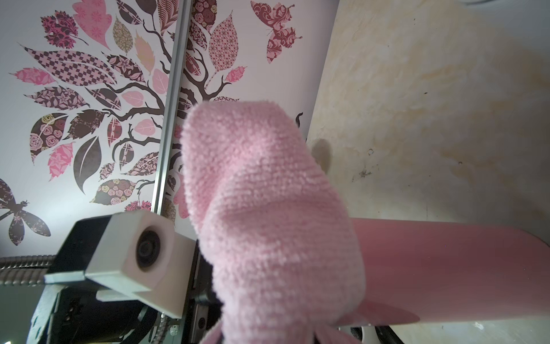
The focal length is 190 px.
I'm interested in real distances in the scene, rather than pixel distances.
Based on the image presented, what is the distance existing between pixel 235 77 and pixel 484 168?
0.603 meters

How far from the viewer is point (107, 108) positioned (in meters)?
0.555

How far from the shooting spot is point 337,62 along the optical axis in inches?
21.61

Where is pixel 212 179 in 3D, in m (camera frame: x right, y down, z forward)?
(-0.017, 0.004, 0.060)

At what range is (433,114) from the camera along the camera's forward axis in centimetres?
27.2

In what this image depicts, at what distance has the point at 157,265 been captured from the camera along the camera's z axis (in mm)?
107

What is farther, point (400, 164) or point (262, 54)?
point (262, 54)

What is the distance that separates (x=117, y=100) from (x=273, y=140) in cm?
68.4

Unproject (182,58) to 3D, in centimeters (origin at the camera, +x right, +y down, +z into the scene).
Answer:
(-24.7, -28.8, 55.5)

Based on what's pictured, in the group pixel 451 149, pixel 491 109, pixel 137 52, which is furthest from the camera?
pixel 137 52

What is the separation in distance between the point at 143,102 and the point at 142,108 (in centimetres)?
1.7

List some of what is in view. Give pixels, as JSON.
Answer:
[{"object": "pink thermos", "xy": [446, 268]}]

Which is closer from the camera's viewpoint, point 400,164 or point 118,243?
point 118,243

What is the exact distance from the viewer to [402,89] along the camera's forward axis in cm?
32.8

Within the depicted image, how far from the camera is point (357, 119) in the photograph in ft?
1.399

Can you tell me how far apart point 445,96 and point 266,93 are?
48.8 cm

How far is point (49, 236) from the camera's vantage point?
22.30 inches

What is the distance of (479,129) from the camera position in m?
0.220
